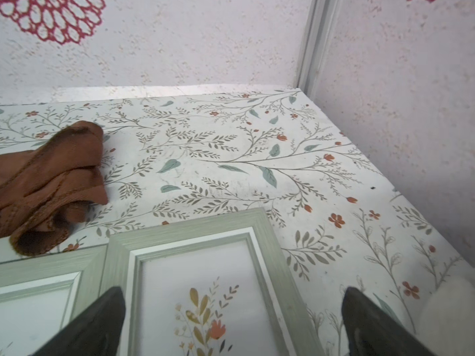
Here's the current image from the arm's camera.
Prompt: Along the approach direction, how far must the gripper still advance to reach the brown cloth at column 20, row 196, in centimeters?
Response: 10.9 centimeters

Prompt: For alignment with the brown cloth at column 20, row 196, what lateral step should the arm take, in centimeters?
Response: Left: 19.5 centimeters

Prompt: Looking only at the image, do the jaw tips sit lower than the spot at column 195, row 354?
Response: No

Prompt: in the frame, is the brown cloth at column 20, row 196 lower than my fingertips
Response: No

